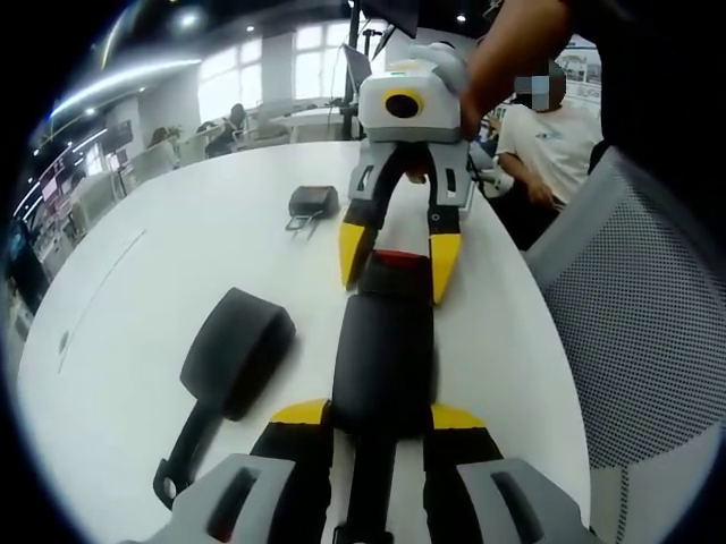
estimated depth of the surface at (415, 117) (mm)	142
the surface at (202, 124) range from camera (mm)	2727
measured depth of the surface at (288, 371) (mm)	139
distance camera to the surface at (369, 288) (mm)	156
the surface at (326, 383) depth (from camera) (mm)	136
